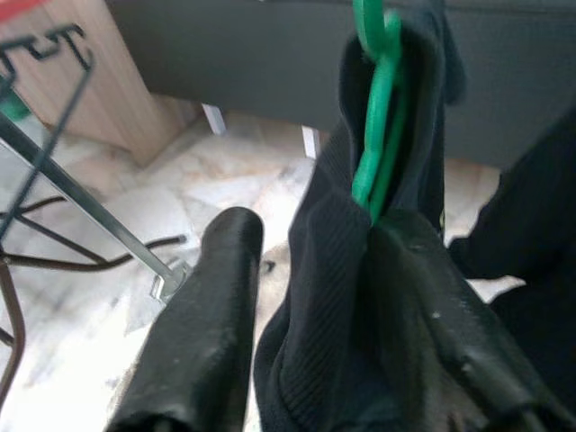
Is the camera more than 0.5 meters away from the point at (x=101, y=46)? yes
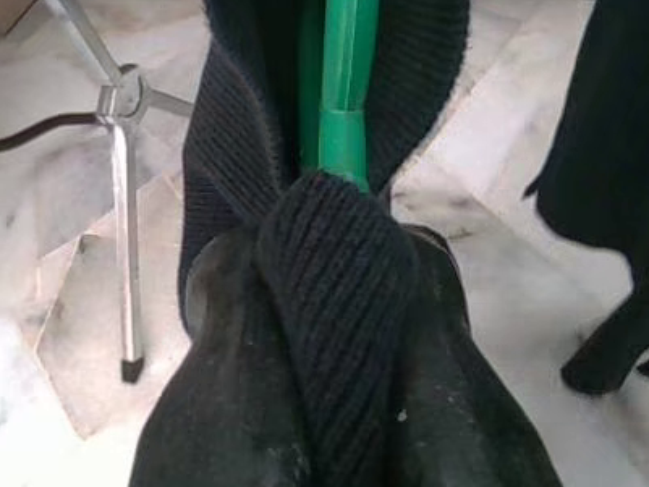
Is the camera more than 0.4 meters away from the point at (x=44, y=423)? yes
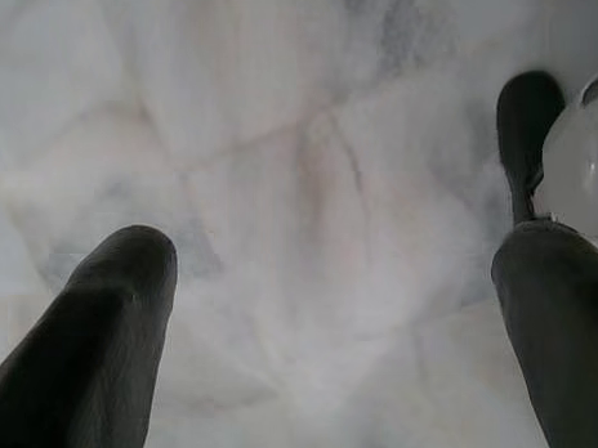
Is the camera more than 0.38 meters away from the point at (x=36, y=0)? yes
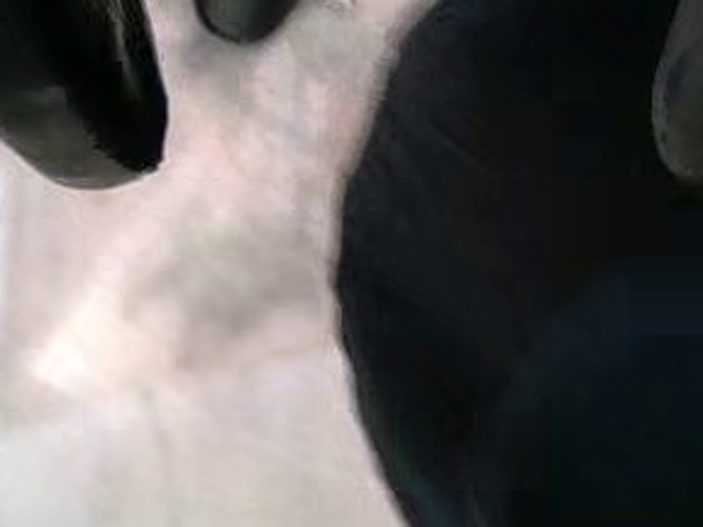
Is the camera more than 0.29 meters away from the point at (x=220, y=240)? yes
